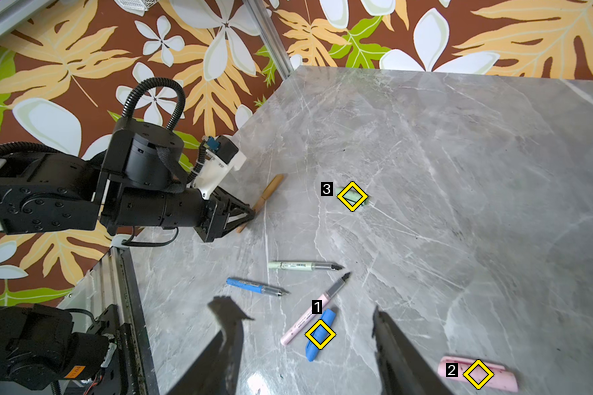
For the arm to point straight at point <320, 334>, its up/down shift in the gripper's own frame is 7.0 inches down.
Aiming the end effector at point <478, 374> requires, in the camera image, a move down.
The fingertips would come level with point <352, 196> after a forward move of 10.3 inches.
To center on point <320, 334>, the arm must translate right.
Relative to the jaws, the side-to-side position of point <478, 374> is 6.2 inches to the right.
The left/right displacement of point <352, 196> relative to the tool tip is 3.1 inches to the right.
